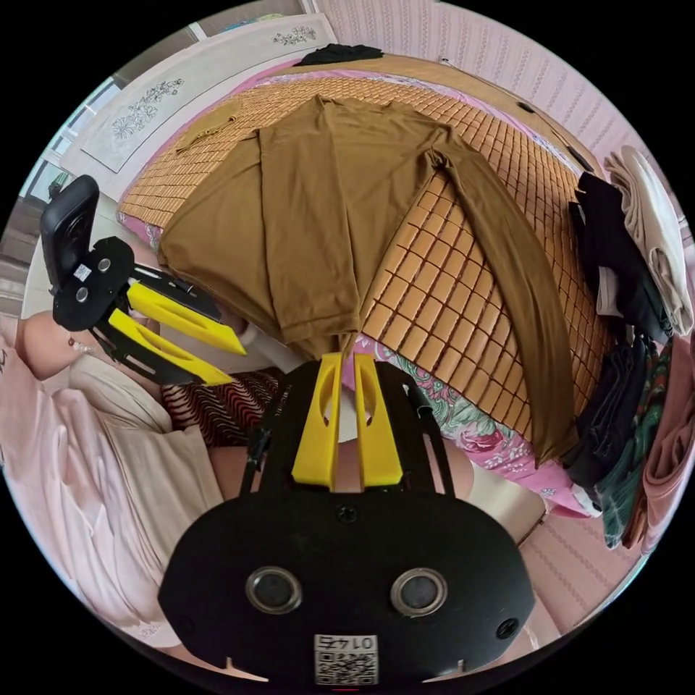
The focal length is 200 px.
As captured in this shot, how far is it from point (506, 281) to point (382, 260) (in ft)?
0.531

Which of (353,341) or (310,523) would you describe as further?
(353,341)

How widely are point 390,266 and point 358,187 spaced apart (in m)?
0.135

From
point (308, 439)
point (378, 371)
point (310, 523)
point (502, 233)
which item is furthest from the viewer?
point (502, 233)

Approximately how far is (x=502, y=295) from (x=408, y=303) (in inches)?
4.96

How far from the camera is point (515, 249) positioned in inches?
7.87

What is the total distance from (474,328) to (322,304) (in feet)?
0.582

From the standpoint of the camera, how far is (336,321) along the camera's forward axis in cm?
21.8

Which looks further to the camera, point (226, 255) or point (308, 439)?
point (226, 255)

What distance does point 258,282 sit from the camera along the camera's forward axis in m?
0.238

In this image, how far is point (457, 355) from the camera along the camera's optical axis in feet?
0.681

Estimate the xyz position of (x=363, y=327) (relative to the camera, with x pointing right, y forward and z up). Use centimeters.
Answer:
(1.5, 21.9, 3.0)

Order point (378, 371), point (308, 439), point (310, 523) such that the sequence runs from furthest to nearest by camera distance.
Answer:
1. point (378, 371)
2. point (308, 439)
3. point (310, 523)

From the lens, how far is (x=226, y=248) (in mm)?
238

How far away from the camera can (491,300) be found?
0.678 ft

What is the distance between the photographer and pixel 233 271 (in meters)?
0.240

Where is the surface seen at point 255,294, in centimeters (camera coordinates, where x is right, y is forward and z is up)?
(-12.0, 23.9, 7.9)

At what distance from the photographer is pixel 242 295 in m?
0.245

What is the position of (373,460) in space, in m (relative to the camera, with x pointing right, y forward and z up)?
(0.008, 0.063, -0.035)

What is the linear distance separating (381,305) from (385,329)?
0.026 metres

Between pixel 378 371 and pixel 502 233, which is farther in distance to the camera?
pixel 502 233

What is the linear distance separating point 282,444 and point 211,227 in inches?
13.74

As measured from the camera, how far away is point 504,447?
203mm
